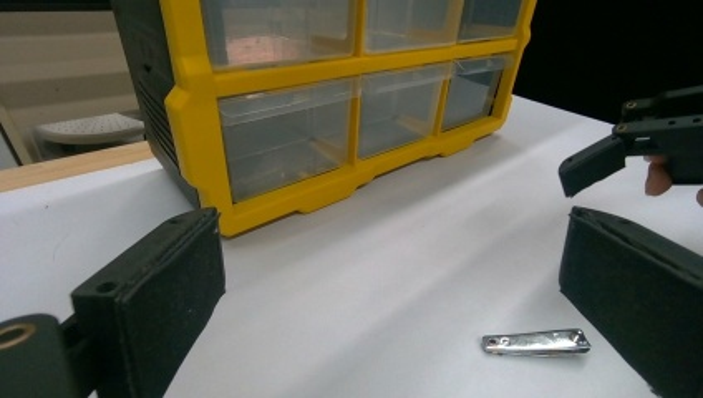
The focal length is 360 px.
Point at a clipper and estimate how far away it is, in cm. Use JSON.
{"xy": [536, 342], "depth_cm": 20.6}
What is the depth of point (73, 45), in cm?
95.1
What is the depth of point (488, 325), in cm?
21.7
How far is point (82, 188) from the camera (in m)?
0.320
